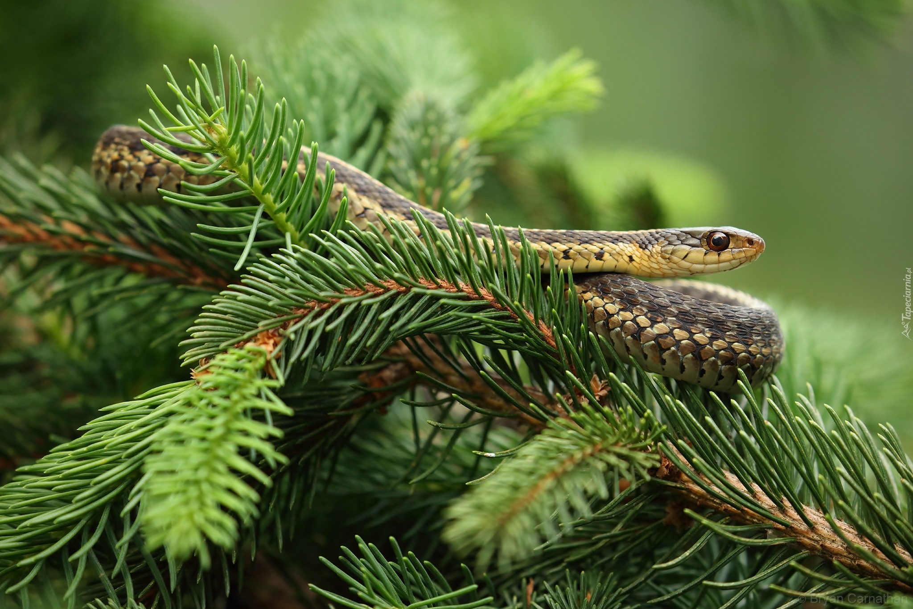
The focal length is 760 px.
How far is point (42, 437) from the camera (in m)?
0.209
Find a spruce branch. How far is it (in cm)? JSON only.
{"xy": [242, 162], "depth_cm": 15.1}
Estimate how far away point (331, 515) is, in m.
0.197
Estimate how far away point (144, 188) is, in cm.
20.2
